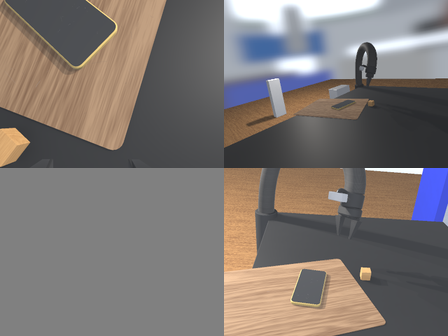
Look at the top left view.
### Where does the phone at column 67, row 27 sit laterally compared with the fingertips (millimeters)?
30 millimeters to the left or so.

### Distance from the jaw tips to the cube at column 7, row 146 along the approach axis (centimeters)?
About 7 centimeters.

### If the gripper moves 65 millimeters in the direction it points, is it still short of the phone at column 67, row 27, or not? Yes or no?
Yes.

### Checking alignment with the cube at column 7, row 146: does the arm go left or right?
My answer: left.

